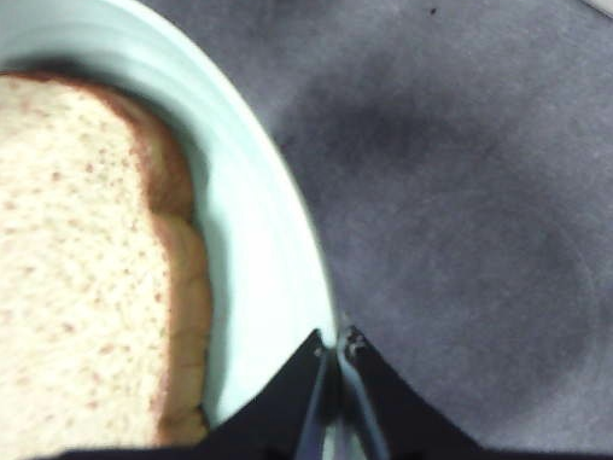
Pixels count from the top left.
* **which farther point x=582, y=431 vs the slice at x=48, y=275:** Point x=582, y=431
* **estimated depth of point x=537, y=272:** 246 millimeters
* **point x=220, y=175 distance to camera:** 167 millimeters
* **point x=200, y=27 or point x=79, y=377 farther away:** Point x=200, y=27
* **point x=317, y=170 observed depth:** 308 millimeters
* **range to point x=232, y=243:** 169 millimeters
